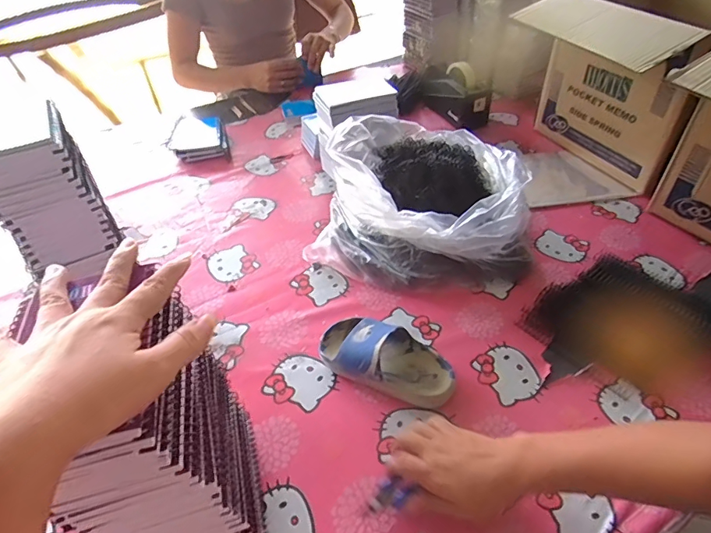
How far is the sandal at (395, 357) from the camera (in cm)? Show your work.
Edge pixels: (322, 334), (455, 387)
True size ≈ 18.0 cm
Size in pixels = √((455 − 322)² + (387 − 334)²) = 143 px
Focal length ≈ 450 px
Distance from the camera = focal length × true size / size in pixels = 450 × 18.0 / 143 = 56.6 cm
